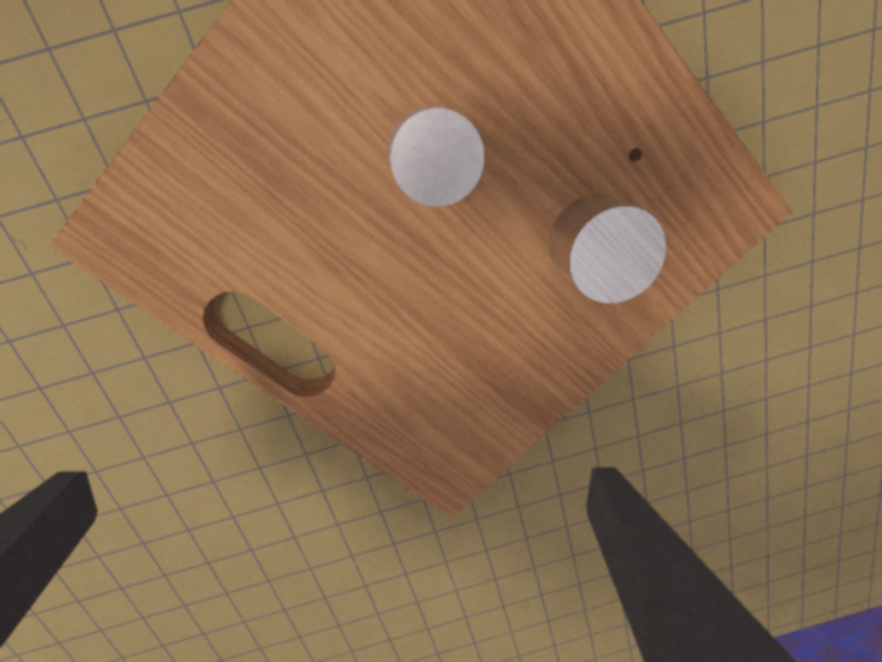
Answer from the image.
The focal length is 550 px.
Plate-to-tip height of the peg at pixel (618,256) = 2.1 centimetres
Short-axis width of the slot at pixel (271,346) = 2.1 centimetres
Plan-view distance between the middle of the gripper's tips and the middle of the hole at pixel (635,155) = 10.8 centimetres
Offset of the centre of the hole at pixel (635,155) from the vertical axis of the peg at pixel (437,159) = 6.6 centimetres
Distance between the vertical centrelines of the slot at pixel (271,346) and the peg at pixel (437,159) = 8.3 centimetres
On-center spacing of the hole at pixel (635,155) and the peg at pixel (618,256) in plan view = 2.9 centimetres
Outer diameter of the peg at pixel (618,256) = 3.0 centimetres
